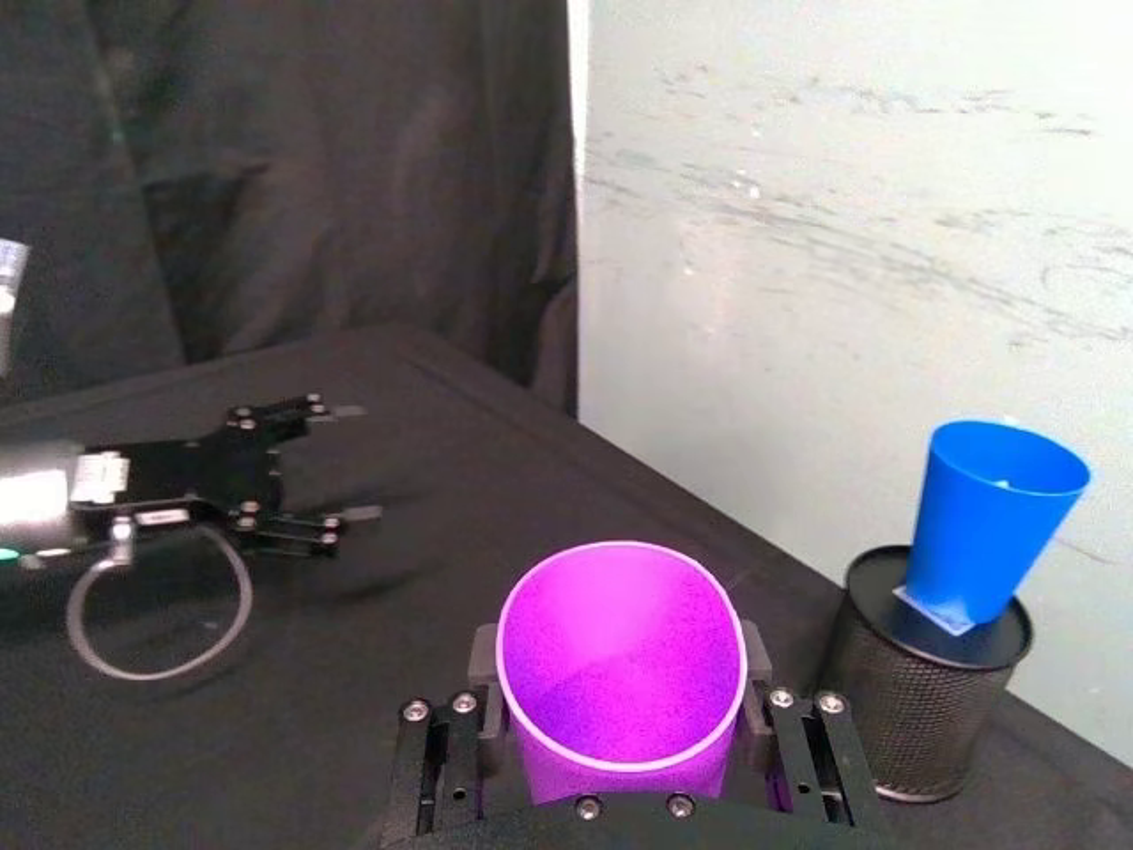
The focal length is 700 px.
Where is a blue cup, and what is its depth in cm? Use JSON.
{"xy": [983, 521], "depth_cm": 29.5}
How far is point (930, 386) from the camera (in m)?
0.664
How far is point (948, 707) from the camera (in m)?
0.314
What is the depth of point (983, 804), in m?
0.346
